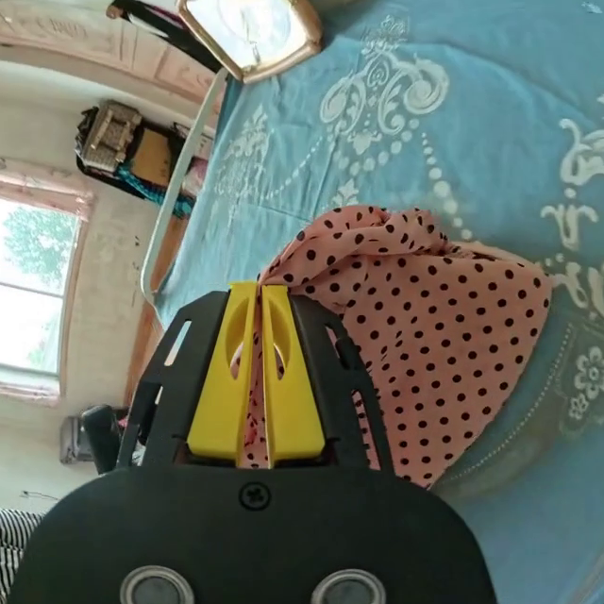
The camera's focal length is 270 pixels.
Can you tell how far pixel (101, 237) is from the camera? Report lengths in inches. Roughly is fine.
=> 93 in.
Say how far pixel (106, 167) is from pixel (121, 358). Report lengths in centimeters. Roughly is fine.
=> 257 cm.
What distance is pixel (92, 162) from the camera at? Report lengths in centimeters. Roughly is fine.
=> 146 cm.
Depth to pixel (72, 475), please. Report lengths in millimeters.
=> 2382 mm.
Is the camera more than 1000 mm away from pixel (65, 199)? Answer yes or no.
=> Yes.
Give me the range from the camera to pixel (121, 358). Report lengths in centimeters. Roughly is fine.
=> 303 cm.
